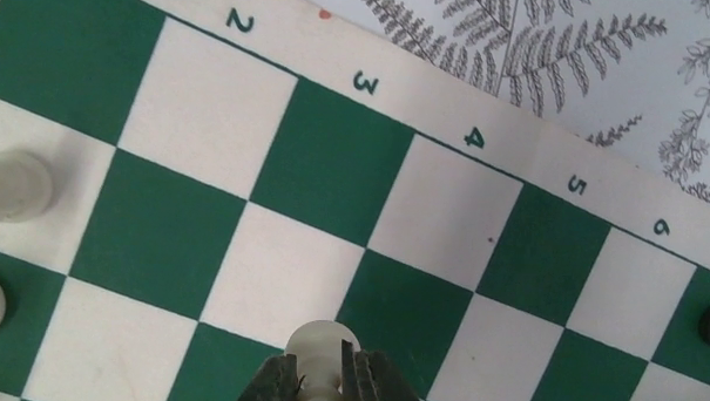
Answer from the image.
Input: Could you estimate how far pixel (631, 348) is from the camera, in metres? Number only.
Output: 0.176
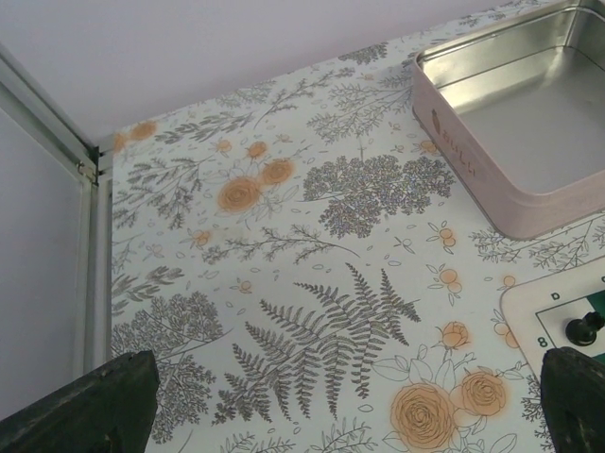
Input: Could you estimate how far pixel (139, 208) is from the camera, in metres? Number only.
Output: 0.398
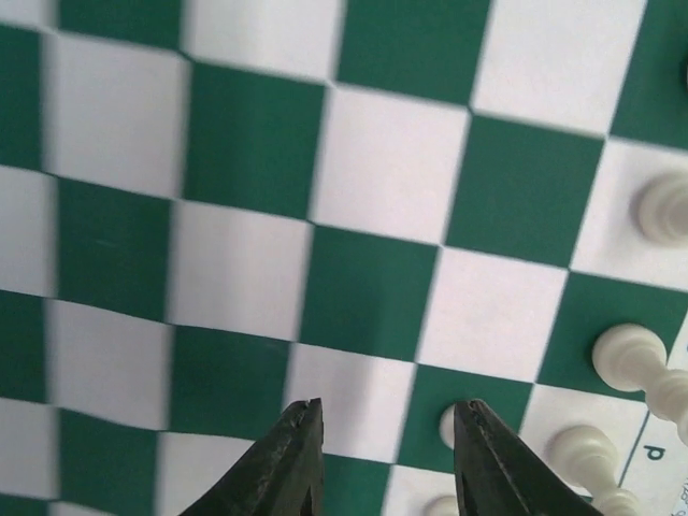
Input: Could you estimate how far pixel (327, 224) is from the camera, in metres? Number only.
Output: 0.131
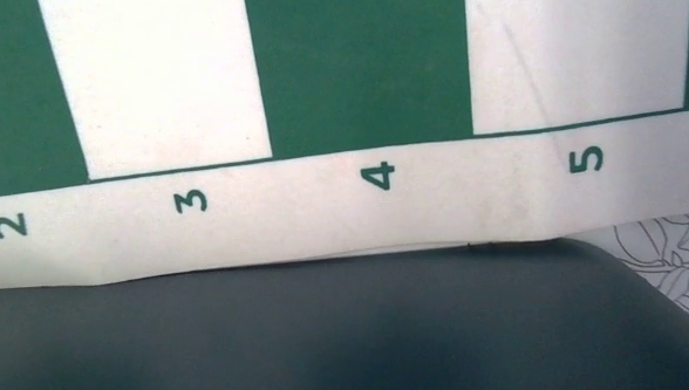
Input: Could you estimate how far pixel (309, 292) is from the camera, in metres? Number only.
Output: 0.088
